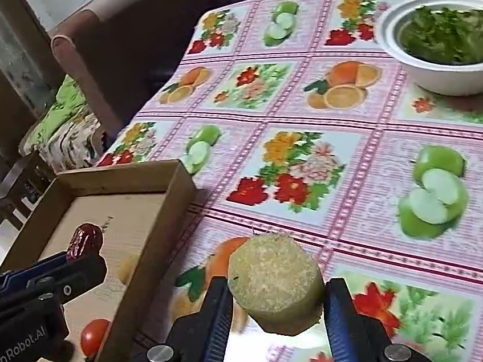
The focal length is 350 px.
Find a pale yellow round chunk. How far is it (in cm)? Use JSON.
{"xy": [274, 279], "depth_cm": 11.1}
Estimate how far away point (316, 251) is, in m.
0.242
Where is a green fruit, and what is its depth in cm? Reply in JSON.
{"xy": [432, 155], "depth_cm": 25.7}
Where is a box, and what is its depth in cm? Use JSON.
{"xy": [138, 204], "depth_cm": 34.1}
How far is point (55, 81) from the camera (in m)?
2.772
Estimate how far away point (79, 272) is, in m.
0.171
